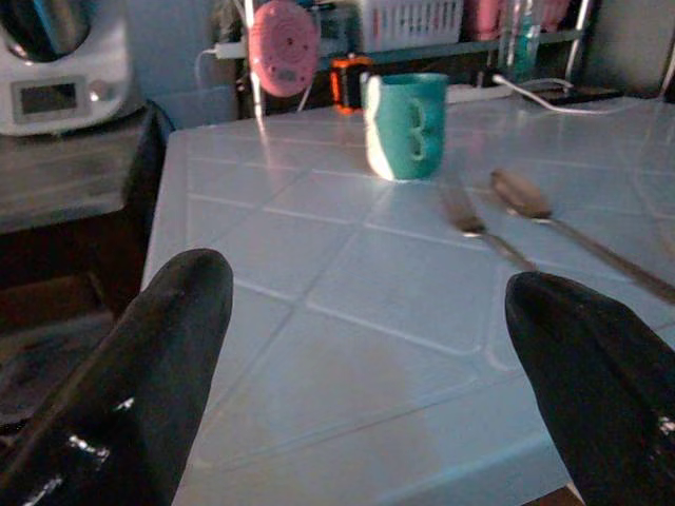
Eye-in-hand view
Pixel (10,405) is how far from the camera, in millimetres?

832

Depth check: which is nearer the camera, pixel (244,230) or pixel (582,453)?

pixel (582,453)

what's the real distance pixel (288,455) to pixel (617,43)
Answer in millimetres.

1048

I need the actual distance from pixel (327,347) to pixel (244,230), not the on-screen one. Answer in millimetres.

164

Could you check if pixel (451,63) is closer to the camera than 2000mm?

yes

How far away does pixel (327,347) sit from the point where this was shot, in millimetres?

219

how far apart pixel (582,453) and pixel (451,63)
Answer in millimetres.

920

